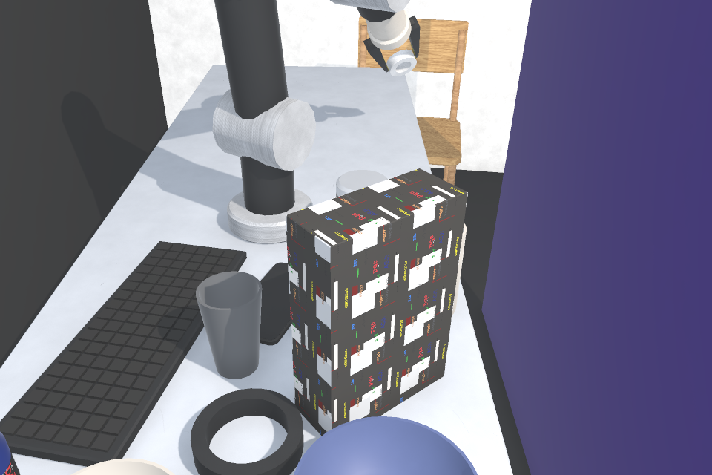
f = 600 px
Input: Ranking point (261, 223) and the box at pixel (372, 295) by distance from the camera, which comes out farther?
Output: point (261, 223)
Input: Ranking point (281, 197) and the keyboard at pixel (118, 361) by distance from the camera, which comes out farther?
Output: point (281, 197)
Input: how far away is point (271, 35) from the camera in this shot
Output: around 74.7cm
